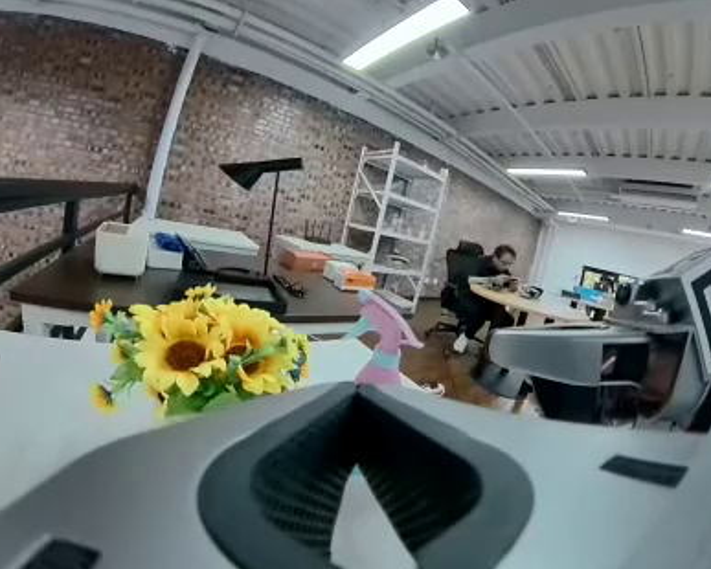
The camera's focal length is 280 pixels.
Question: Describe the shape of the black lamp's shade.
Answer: Roughly a cone

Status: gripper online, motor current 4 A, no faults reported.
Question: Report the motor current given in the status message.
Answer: 4 A

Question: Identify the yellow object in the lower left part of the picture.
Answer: It is a bunch of sunflowers.

Question: From this vantage point, how far off is the spot at pixel (146,122), in feet?
Answer: 6.6 feet

Question: Need the closer of the spot at pixel (353,87) and the spray bottle located at (386,334) to the camera.
Answer: the spray bottle located at (386,334)

Question: what's the real distance the spray bottle located at (386,334) to the spot at pixel (598,169)
(Unit: feet)
Answer: 17.2 feet

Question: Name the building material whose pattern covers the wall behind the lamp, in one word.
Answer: Brick

